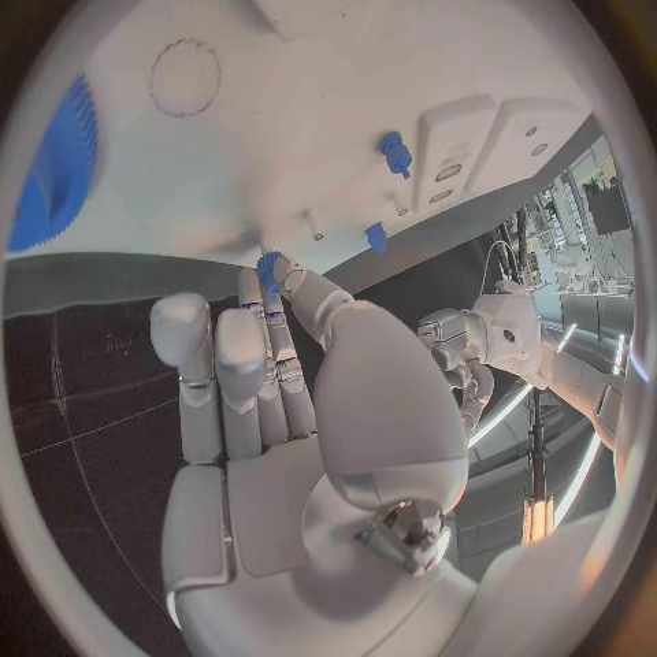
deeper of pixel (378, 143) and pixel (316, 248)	pixel (316, 248)
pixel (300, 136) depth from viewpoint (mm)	67
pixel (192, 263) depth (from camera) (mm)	121
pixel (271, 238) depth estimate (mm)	141
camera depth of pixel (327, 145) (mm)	77
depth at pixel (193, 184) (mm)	64
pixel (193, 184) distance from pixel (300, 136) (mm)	53
